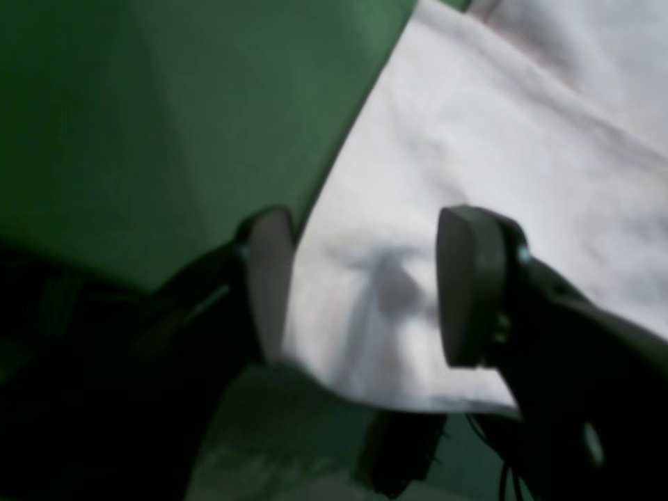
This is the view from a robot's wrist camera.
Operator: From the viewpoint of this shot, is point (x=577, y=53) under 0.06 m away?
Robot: No
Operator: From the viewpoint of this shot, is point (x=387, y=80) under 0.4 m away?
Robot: Yes
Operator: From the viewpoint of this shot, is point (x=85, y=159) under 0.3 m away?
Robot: Yes
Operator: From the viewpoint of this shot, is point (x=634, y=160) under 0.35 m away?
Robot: Yes
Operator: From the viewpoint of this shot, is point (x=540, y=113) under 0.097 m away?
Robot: No
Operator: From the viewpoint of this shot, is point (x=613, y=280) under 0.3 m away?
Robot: Yes
